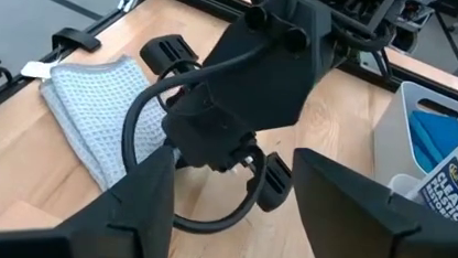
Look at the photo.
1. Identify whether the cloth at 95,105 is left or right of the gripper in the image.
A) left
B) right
A
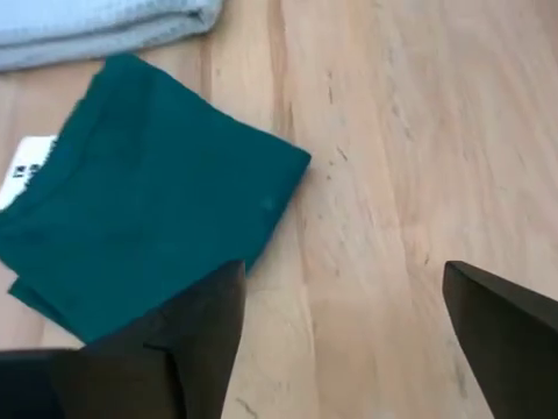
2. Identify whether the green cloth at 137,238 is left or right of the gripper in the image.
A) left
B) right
A
